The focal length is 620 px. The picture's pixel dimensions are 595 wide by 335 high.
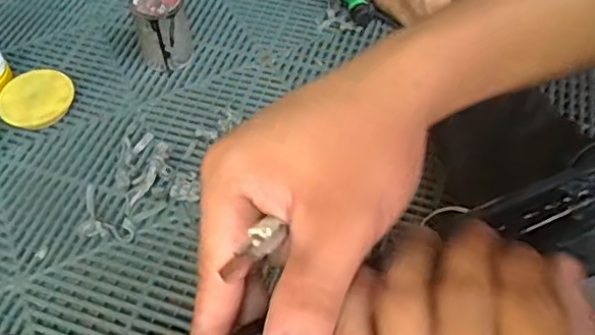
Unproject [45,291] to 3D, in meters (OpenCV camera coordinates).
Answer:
(-0.275, 0.134, 0.674)

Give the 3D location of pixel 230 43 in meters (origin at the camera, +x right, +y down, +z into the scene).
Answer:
(-0.100, -0.185, 0.904)

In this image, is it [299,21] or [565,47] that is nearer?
[565,47]

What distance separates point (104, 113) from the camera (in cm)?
83.1

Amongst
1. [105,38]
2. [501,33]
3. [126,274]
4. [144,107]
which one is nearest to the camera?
[501,33]

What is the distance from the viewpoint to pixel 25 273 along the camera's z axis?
0.688 meters

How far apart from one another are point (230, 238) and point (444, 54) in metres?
0.111

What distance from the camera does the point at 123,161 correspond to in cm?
76.9

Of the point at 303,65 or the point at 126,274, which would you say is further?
the point at 303,65

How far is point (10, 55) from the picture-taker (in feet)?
2.911

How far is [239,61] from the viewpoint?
88.0 cm

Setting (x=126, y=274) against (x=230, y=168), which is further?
(x=126, y=274)

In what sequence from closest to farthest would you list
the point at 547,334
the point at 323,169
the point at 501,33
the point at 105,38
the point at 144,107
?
1. the point at 547,334
2. the point at 323,169
3. the point at 501,33
4. the point at 144,107
5. the point at 105,38

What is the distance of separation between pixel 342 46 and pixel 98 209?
41.1 centimetres

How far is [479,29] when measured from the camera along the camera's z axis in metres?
0.252

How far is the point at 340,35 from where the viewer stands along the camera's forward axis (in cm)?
90.3

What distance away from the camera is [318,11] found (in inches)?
36.65

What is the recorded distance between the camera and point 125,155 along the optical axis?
774mm

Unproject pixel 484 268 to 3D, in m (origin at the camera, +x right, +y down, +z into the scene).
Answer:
(0.067, 0.036, 0.232)

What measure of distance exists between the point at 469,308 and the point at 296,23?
2.477 feet

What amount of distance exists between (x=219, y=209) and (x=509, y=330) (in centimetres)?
10.9

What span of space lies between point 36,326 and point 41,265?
2.85 inches

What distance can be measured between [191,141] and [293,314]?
1.923 feet
